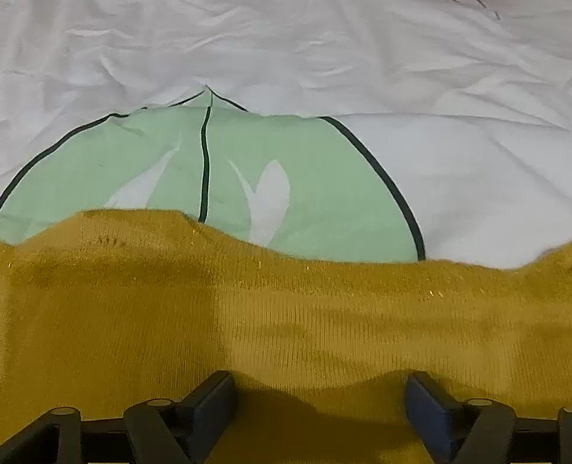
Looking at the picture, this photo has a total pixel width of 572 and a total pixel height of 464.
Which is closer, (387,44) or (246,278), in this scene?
(246,278)

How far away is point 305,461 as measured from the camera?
12.3 cm

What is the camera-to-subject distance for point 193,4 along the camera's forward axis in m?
0.34

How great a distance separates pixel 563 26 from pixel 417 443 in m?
0.39

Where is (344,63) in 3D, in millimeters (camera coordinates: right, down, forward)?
(35, -106, 259)

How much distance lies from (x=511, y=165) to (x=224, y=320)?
0.495 ft

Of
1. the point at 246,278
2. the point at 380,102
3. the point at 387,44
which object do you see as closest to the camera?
the point at 246,278

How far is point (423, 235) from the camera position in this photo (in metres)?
0.18

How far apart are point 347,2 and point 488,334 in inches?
10.88

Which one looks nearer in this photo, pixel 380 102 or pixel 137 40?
pixel 380 102

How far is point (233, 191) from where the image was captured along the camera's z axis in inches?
7.97

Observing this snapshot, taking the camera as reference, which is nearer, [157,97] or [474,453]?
[474,453]

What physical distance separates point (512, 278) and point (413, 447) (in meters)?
0.08

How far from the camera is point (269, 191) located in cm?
20.0

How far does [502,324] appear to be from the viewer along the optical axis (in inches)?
5.65

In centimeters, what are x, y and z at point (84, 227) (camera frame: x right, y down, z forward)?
(-9.4, -0.4, 19.0)

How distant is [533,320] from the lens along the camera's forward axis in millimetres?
143

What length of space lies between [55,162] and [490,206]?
218 millimetres

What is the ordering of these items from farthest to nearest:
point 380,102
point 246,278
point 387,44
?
1. point 387,44
2. point 380,102
3. point 246,278

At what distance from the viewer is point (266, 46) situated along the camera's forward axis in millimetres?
278

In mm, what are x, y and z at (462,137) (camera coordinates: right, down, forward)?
(85, -48, 199)

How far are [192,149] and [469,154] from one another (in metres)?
0.13

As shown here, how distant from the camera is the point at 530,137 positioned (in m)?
0.20
